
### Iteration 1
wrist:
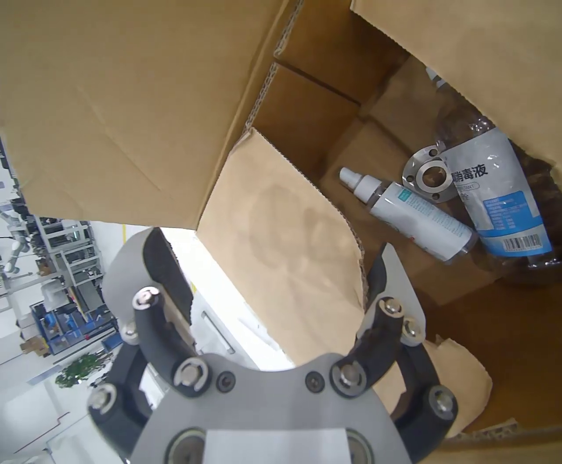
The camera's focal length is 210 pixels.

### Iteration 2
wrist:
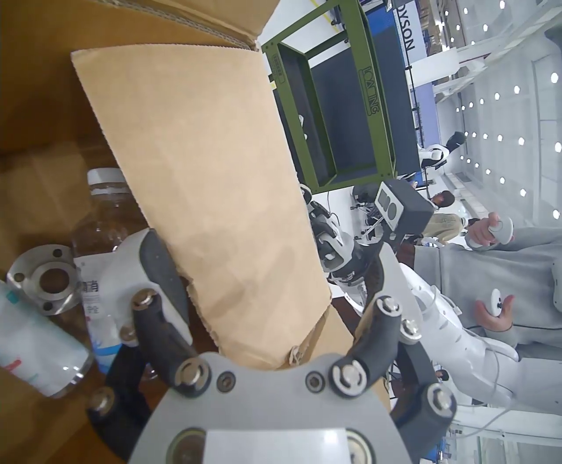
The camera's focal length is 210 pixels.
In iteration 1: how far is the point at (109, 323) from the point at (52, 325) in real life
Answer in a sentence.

The Euclidean distance from the point at (52, 325) to the point at (109, 323) measures 1.16 m.


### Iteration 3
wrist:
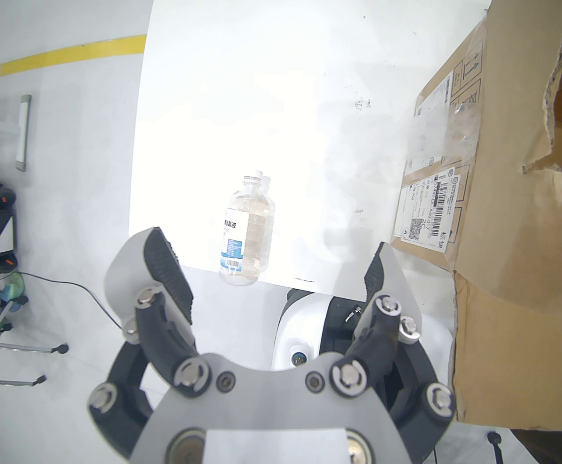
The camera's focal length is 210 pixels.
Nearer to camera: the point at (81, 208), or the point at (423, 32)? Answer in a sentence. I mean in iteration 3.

In the comparison between the point at (81, 208) and the point at (423, 32), the closer to the camera is the point at (423, 32).

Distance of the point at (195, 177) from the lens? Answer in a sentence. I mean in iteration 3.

Seen from the camera, the point at (195, 177) lies at a depth of 0.38 m.


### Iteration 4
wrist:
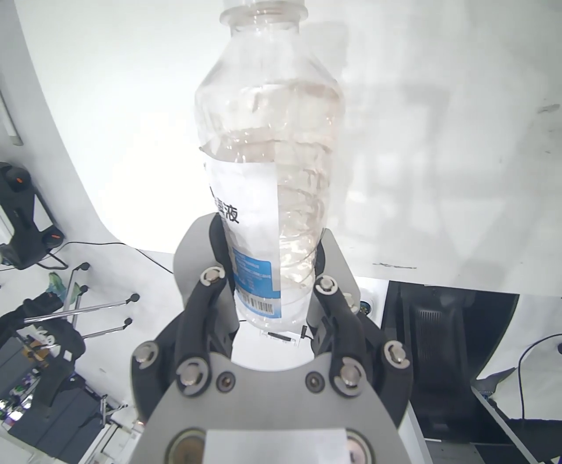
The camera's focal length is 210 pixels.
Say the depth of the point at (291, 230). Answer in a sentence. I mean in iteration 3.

In camera coordinates, the point at (291, 230) has a depth of 0.36 m.

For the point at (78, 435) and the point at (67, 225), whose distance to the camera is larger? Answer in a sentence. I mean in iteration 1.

Of the point at (78, 435) and the point at (67, 225), the camera is farther from the point at (78, 435).

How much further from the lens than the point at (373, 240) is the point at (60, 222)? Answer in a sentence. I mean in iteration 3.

With the point at (373, 240) set to zero depth, the point at (60, 222) sits at 0.84 m.

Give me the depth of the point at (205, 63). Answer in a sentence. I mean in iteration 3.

In camera coordinates, the point at (205, 63) has a depth of 0.36 m.

